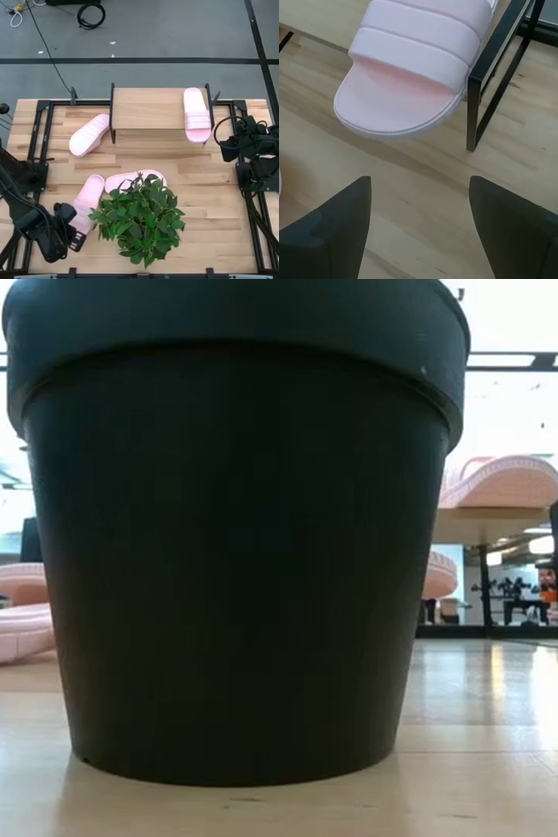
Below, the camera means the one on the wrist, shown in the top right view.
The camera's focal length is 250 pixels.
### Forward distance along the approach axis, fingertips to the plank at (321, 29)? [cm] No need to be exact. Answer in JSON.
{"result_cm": 21}

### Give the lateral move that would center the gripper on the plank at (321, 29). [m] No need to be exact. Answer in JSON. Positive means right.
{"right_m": -0.10}

